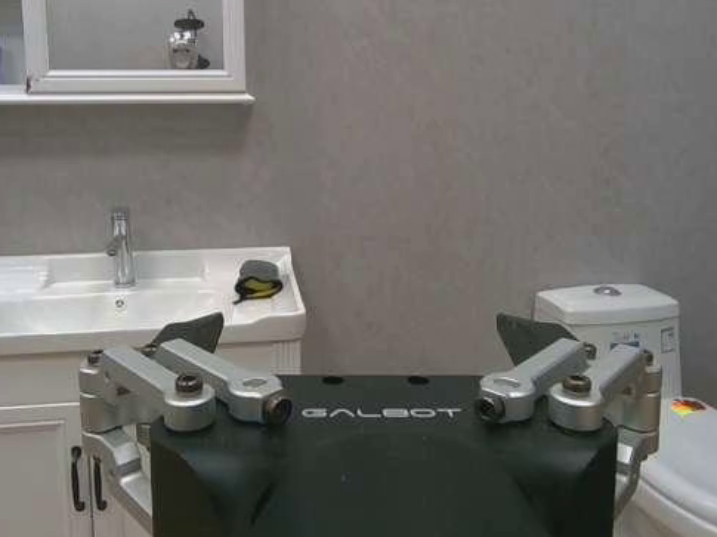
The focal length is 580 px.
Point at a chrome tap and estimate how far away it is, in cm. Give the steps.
Location: (119, 247)
Edge pixels: (115, 209), (123, 287)
Span in the image = √((123 - 115)² + (287 - 209)²) = 78 px
Physical span ≈ 19.1 cm
Distance from the camera = focal length · physical span / span in the image = 580 · 19.1 / 78 = 142.0 cm
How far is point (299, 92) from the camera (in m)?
1.440
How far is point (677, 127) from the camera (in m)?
1.572
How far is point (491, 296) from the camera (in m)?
1.585
